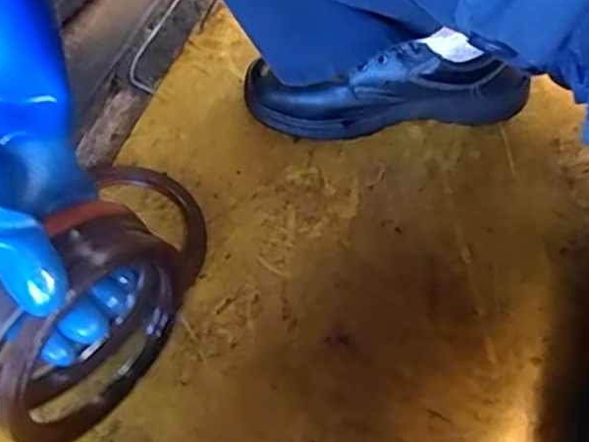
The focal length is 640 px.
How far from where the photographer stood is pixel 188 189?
586 mm

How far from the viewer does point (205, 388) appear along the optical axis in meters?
0.50

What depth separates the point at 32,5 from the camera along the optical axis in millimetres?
340

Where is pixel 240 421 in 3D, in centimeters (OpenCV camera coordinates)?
(-4.1, 15.4, 48.4)

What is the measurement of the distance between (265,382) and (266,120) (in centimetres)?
25.2

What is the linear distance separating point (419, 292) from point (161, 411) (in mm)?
230

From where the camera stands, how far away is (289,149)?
1.996ft

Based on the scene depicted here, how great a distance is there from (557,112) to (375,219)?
0.22 metres

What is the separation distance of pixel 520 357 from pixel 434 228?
131 mm

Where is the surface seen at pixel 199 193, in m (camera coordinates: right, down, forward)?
(-0.085, -0.025, 0.584)

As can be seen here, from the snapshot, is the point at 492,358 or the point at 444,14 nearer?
the point at 444,14

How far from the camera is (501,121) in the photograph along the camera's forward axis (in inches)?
24.39

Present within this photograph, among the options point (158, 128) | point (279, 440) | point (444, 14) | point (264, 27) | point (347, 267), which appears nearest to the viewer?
point (444, 14)

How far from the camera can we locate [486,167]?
0.59m

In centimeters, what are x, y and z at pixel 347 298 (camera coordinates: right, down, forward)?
(4.4, 6.5, 53.2)

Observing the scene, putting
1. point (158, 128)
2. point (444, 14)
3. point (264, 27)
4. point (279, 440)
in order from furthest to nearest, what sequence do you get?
point (158, 128)
point (279, 440)
point (264, 27)
point (444, 14)

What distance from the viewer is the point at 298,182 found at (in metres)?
0.59

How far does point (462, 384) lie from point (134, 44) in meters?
0.46

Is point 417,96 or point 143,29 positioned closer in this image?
point 417,96

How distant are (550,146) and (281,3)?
0.32m

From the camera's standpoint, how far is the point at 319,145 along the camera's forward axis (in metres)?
0.61

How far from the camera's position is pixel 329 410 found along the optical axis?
0.49m

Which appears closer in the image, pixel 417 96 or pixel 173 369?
pixel 173 369
